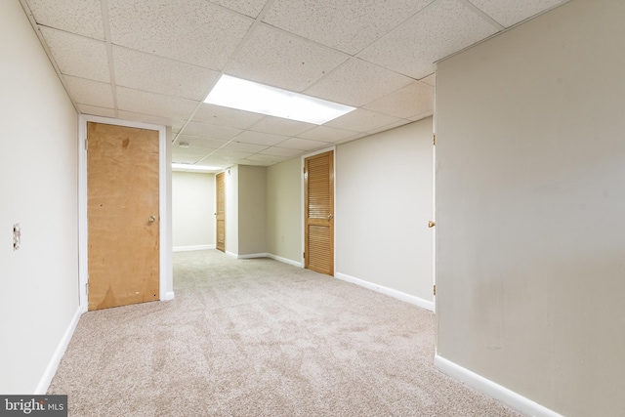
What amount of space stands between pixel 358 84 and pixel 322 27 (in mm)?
788

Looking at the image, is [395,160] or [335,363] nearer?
[335,363]

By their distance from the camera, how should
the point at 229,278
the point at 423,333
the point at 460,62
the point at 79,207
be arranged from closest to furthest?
the point at 460,62 < the point at 423,333 < the point at 79,207 < the point at 229,278

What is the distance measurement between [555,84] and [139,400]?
2820mm

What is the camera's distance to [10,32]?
1.31 meters

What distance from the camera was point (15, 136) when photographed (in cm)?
137

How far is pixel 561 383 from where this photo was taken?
143cm

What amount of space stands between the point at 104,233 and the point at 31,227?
1824mm

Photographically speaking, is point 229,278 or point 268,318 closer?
point 268,318

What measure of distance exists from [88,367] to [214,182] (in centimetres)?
650

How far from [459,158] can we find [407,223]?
5.48 ft

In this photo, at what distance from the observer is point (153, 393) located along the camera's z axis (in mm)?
1718

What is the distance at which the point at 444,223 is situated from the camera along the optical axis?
1.97 meters

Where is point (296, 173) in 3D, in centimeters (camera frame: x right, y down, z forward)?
(-32, -70, 571)

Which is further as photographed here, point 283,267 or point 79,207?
point 283,267

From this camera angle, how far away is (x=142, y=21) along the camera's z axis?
1577mm

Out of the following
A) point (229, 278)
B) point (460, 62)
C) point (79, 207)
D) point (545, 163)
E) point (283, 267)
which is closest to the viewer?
point (545, 163)

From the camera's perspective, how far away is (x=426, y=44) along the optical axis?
179 centimetres

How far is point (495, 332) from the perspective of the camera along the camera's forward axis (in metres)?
1.69

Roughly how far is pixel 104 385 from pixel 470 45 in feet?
10.2

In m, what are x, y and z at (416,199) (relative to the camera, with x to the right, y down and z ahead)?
(1.21, -0.10, 3.36)

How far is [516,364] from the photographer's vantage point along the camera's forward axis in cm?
160

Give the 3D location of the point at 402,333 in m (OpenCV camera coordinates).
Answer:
(0.80, 1.11, 2.56)
